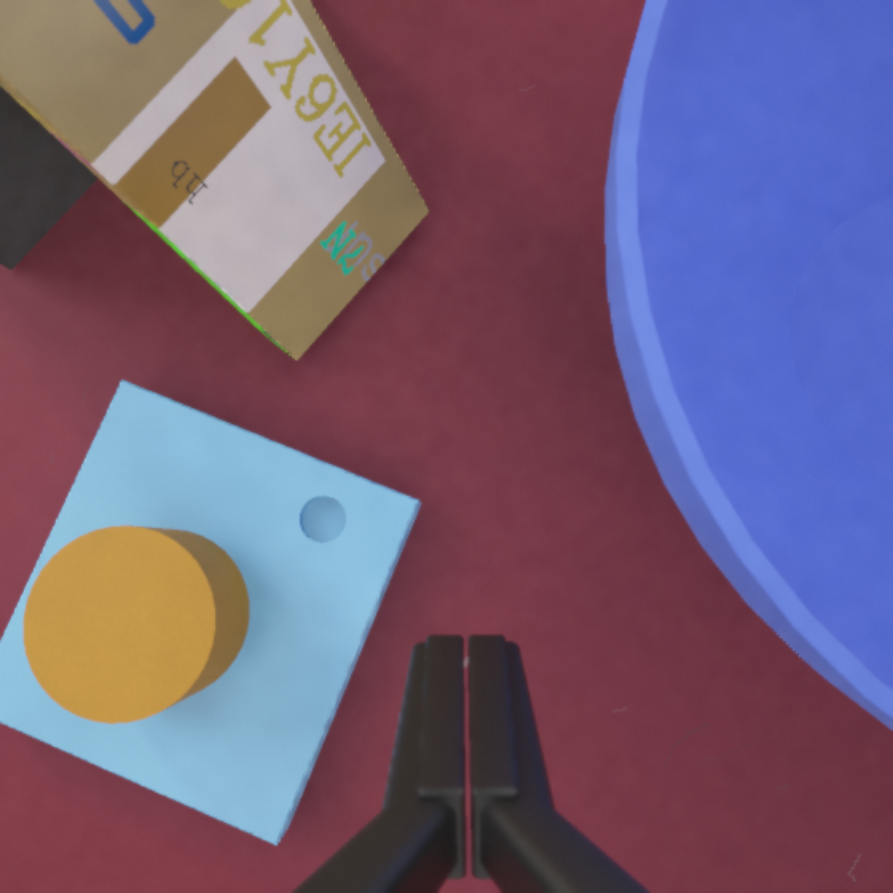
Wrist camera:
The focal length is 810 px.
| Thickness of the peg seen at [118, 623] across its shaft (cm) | 3.8 |
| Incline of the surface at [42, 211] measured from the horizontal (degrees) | 90 |
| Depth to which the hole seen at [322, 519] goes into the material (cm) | 0.4 |
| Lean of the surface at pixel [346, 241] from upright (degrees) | 26 |
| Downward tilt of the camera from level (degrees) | 82 |
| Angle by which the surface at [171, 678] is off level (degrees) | 0 |
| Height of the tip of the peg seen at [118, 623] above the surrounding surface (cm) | 2.5 |
